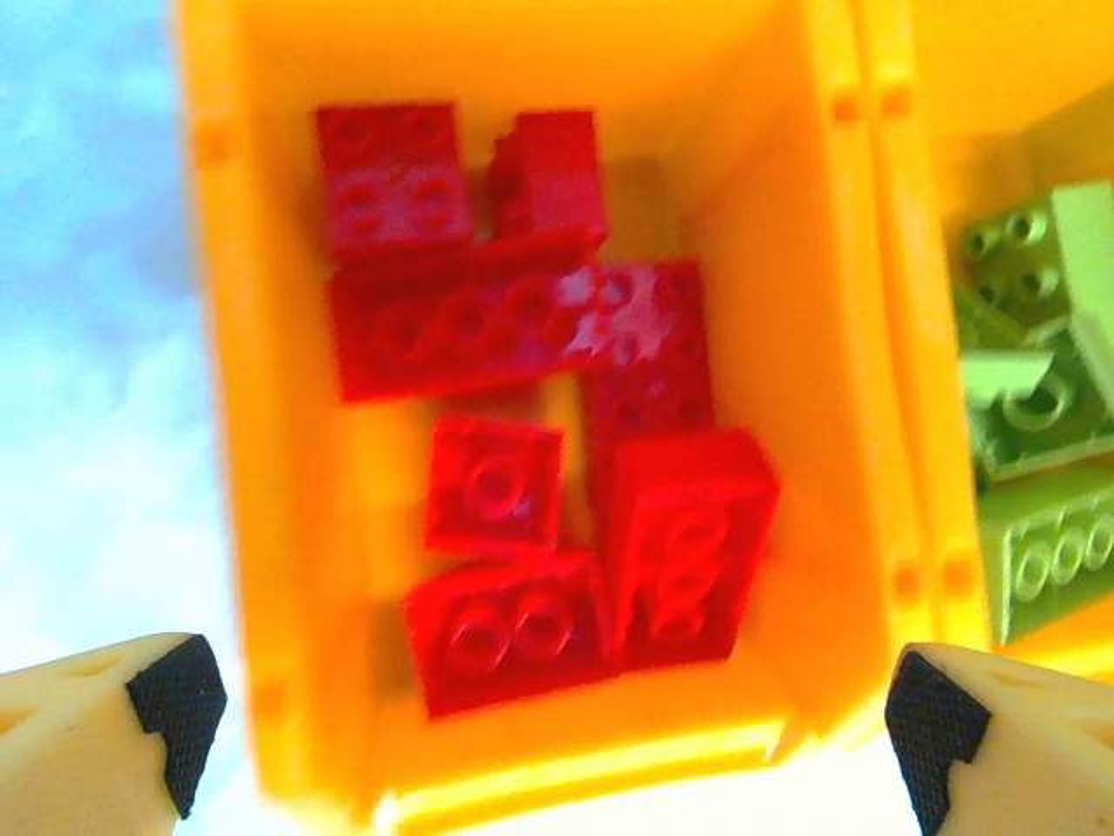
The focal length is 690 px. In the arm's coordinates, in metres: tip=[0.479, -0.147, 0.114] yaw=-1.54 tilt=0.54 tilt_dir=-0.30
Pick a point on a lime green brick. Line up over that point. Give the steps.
Lime green brick: at (1046, 526)
Spot straight below the gripper: (492, 582)
Error right in the picture ≈ 0.141 m
Error up in the picture ≈ 0.013 m
Picture right, in the arm's axes = (cos(yaw), sin(yaw)) = (cos(-1.54), sin(-1.54)) = (0.031, -1.000)
Picture up, in the arm's axes = (-sin(yaw), cos(yaw)) = (1.000, 0.031)
Move = error right * picture right + error up * picture up = 0.141 * (0.031, -1.000) + 0.013 * (1.000, 0.031) = (0.017, -0.141) m
Target = tip + move = (0.479, -0.147) + (0.017, -0.141) = (0.496, -0.288) m
Distance to move = sqrt(0.017^2 + (-0.141)^2) = 0.142 m
Lined up already (within 0.02 m)? 0.142 >= 0.02, so no
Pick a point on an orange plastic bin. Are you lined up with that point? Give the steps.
Orange plastic bin: at (728, 105)
Spot straight below the gripper: (492, 582)
Error right in the picture ≈ 0.051 m
Error up in the picture ≈ 0.111 m
Picture right, in the arm's axes = (cos(yaw), sin(yaw)) = (cos(-1.54), sin(-1.54)) = (0.031, -1.000)
Picture up, in the arm's axes = (-sin(yaw), cos(yaw)) = (1.000, 0.031)
Move = error right * picture right + error up * picture up = 0.051 * (0.031, -1.000) + 0.111 * (1.000, 0.031) = (0.113, -0.048) m
Target = tip + move = (0.479, -0.147) + (0.113, -0.048) = (0.592, -0.195) m
Distance to move = sqrt(0.113^2 + (-0.048)^2) = 0.123 m
Lined up (within 0.02 m)? 0.123 >= 0.02, so no
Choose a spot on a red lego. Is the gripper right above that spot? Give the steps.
Red lego: at (395, 187)
Spot straight below the gripper: (492, 582)
Error right in the picture ≈ -0.024 m
Error up in the picture ≈ 0.089 m
Picture right, in the arm's axes = (cos(yaw), sin(yaw)) = (cos(-1.54), sin(-1.54)) = (0.031, -1.000)
Picture up, in the arm's axes = (-sin(yaw), cos(yaw)) = (1.000, 0.031)
Move = error right * picture right + error up * picture up = -0.024 * (0.031, -1.000) + 0.089 * (1.000, 0.031) = (0.088, 0.027) m
Target = tip + move = (0.479, -0.147) + (0.088, 0.027) = (0.567, -0.120) m
Distance to move = sqrt(0.088^2 + 0.027^2) = 0.092 m
Lined up (within 0.02 m)? 0.092 >= 0.02, so no
